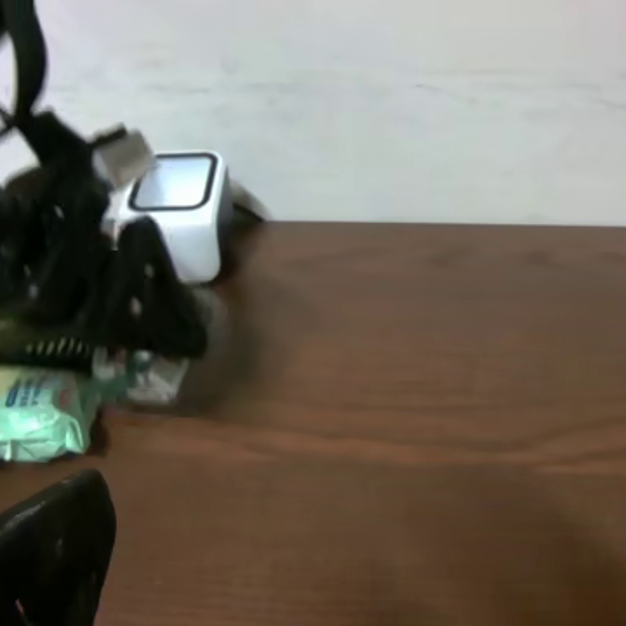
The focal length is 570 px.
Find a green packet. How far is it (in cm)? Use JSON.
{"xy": [33, 425], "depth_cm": 30.4}
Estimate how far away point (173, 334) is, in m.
0.277
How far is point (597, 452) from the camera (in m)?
0.321
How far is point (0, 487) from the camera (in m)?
0.308
